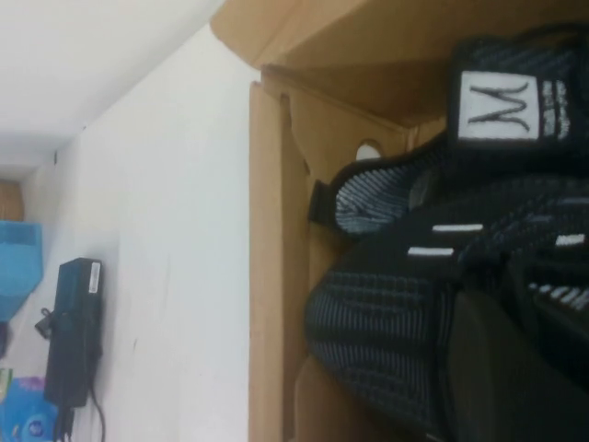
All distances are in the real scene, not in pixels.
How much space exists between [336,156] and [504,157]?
12.5 centimetres

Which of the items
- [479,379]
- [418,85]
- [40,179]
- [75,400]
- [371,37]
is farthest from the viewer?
[40,179]

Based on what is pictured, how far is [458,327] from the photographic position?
11.0 cm

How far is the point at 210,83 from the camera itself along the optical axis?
24.70 inches

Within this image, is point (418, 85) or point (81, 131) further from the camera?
point (81, 131)

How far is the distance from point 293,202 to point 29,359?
0.894 meters

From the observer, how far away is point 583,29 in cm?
22.1

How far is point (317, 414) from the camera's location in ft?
0.911

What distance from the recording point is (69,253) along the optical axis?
0.921 metres

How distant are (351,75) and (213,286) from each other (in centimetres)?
31.3

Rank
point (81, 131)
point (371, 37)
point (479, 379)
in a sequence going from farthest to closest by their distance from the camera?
point (81, 131)
point (371, 37)
point (479, 379)

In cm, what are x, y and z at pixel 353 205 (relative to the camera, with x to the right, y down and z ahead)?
(3.3, -1.0, 26.8)

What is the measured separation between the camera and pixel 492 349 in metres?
0.091

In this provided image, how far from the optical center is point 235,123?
1.875ft

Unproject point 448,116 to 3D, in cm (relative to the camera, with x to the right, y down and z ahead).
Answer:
(6.1, -4.2, 21.1)

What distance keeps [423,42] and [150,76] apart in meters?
0.569

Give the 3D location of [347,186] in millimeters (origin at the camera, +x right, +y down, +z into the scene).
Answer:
(30, -20, 270)

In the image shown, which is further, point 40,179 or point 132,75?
point 40,179

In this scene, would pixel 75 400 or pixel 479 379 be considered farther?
pixel 75 400

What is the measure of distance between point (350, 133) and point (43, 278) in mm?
861

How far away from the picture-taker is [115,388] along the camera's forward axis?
702 mm

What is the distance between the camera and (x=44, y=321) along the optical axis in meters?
0.830

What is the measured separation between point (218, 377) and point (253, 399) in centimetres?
26.1
